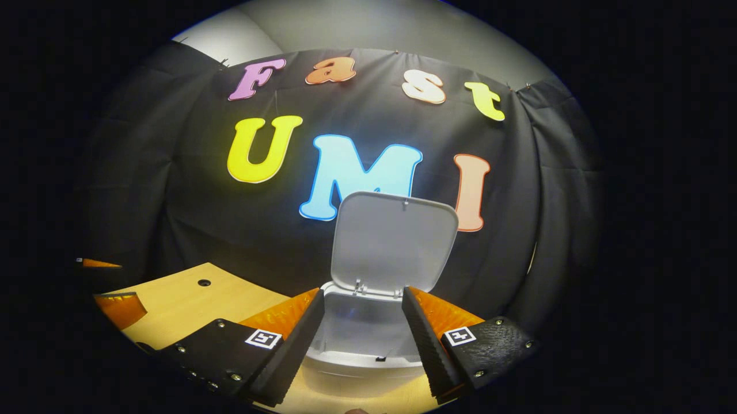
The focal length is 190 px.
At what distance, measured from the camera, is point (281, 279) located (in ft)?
1.857

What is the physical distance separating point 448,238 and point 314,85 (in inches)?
29.58

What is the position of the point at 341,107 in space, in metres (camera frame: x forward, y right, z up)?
(0.542, -0.077, 0.409)

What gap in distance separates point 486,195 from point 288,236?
691 millimetres

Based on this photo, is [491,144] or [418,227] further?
[491,144]

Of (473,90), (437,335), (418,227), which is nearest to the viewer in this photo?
(437,335)

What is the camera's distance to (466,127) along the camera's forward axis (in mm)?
527

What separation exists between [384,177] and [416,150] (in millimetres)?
146

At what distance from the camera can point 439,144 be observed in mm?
532

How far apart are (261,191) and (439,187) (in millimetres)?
585

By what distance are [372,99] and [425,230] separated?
55.7 centimetres

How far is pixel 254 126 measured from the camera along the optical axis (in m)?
0.538

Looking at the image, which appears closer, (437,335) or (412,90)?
(437,335)

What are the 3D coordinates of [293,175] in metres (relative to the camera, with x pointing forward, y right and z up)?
(0.545, -0.225, 0.131)

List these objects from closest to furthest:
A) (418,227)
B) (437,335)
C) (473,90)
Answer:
(437,335), (418,227), (473,90)

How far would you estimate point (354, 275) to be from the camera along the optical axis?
0.293 meters

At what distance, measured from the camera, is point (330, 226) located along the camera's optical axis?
0.545m

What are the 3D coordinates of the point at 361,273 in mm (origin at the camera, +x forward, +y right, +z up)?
(292, -4, -118)

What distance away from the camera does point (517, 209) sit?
0.527 m

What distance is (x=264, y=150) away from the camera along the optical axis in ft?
1.788

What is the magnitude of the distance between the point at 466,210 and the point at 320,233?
48.0 cm

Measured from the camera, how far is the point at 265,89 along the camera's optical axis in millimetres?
547
